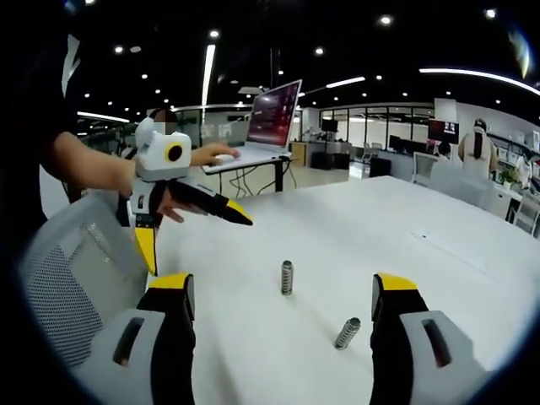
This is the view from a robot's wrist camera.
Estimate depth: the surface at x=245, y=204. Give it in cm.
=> 56.8 centimetres
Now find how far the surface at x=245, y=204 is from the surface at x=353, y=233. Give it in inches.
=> 13.3 inches
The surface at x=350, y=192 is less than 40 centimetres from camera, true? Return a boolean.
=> false
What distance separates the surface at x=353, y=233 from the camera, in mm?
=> 392 millimetres
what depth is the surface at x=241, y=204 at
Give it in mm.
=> 569 millimetres
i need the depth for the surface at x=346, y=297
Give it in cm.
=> 21.8 centimetres
